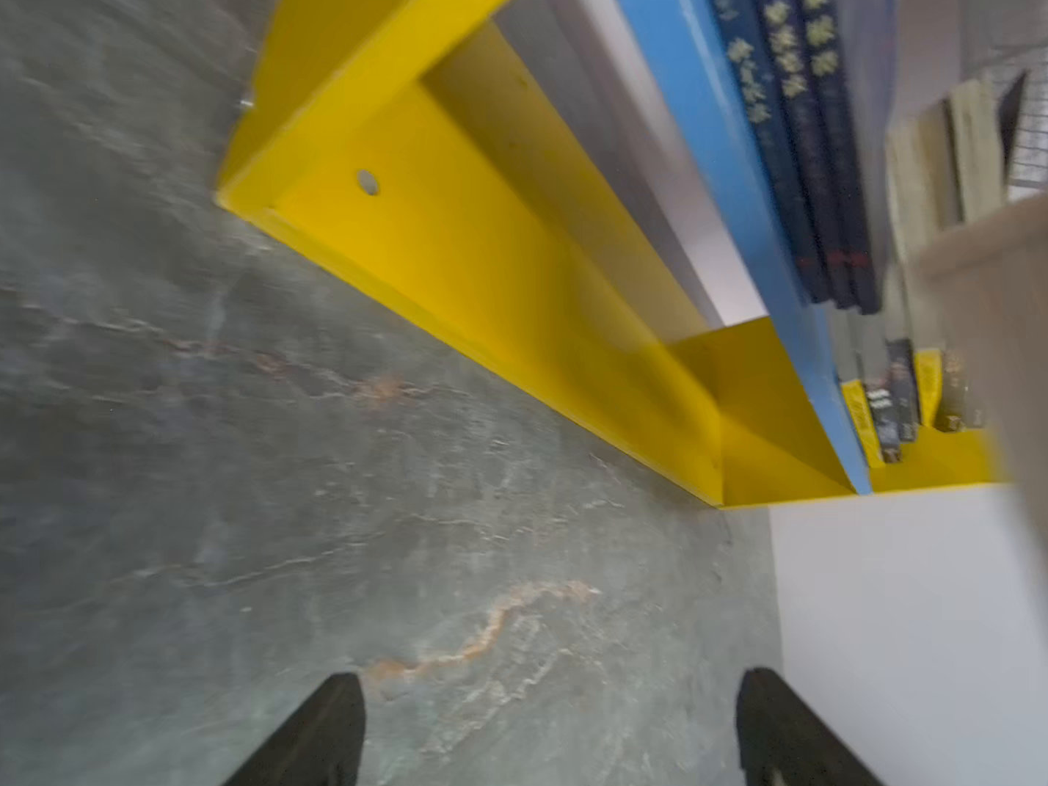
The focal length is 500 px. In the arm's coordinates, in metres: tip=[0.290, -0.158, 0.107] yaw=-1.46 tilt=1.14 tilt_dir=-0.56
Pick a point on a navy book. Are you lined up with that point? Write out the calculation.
Navy book: pixel (755, 91)
Spot straight below the gripper: (268, 668)
Offset right in the picture ≈ 0.042 m
Offset up in the picture ≈ 0.151 m
Picture right, in the arm's axes = (cos(yaw), sin(yaw)) = (cos(-1.46), sin(-1.46)) = (0.111, -0.994)
Picture up, in the arm's axes = (-sin(yaw), cos(yaw)) = (0.994, 0.111)
Move = offset right · picture right + offset up · picture up = 0.042 · (0.111, -0.994) + 0.151 · (0.994, 0.111) = (0.155, -0.025) m
Target = tip + move = (0.290, -0.158) + (0.155, -0.025) = (0.445, -0.183) m
Distance to move = √(0.155² + (-0.025)²) = 0.157 m
Lined up (within 0.02 m)? 0.157 ≥ 0.02, so no
